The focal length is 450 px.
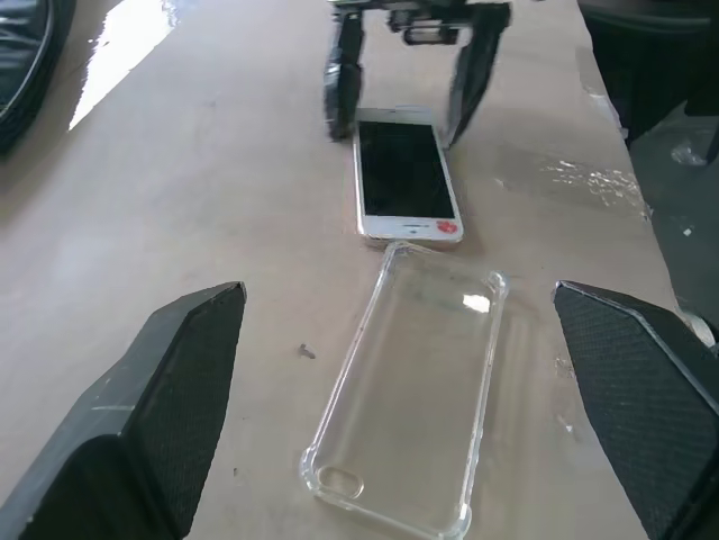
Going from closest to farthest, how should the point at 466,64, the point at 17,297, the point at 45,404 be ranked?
the point at 45,404, the point at 17,297, the point at 466,64

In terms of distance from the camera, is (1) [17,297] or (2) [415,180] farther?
(2) [415,180]

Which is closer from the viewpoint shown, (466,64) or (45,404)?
(45,404)

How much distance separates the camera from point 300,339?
0.20 meters

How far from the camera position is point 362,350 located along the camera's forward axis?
200 mm

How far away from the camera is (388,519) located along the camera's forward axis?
0.519ft

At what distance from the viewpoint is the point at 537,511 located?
166mm

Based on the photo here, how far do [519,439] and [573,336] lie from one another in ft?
0.34

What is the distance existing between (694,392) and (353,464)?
131 mm

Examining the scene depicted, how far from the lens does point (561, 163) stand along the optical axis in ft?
1.00

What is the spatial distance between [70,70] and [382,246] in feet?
0.85

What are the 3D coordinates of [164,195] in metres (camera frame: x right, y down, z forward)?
(-0.108, -0.043, 0.246)

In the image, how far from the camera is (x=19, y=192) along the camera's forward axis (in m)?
0.24

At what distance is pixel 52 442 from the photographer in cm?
5.5

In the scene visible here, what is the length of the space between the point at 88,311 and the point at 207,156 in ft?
0.39

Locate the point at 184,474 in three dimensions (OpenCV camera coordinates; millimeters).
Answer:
(-27, 32, 69)

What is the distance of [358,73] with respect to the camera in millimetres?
280

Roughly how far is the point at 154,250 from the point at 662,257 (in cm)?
28.4

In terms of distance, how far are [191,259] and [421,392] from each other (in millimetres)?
129

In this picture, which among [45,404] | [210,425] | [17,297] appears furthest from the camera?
[17,297]

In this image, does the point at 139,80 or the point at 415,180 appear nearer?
the point at 415,180

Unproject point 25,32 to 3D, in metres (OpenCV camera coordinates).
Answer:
(-0.212, -0.152, 0.279)

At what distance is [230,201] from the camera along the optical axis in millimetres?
250
